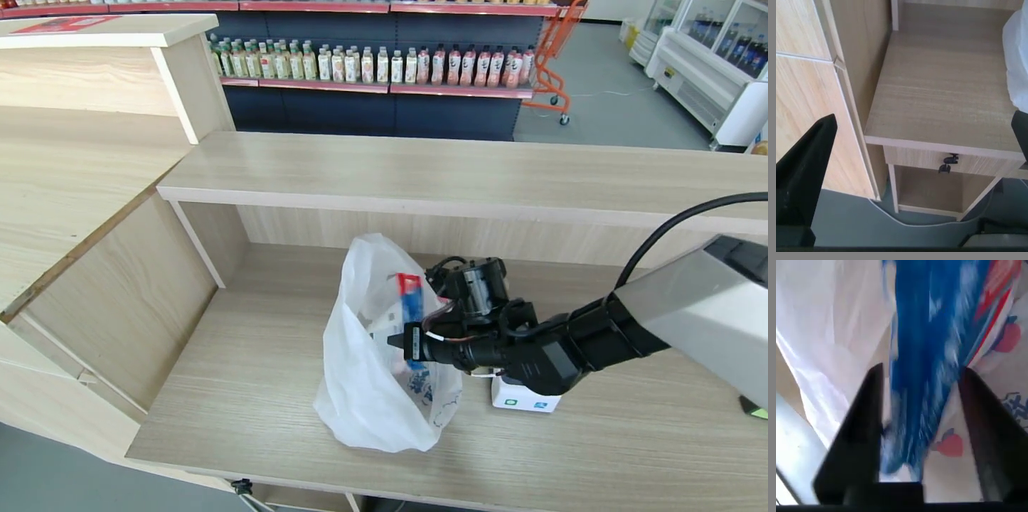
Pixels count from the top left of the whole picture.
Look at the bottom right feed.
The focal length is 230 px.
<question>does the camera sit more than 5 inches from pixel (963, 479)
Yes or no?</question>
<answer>yes</answer>
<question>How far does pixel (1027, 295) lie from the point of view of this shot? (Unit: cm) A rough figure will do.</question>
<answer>Close to 16 centimeters.</answer>
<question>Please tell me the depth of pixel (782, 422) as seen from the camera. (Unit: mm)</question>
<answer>1661 millimeters from the camera.</answer>
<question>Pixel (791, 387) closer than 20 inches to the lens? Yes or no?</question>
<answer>yes</answer>
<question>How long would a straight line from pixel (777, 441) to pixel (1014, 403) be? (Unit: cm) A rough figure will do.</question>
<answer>About 186 centimeters, straight-line.</answer>
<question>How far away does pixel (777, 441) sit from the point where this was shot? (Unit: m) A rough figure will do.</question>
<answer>It's roughly 1.69 meters from the lens.</answer>
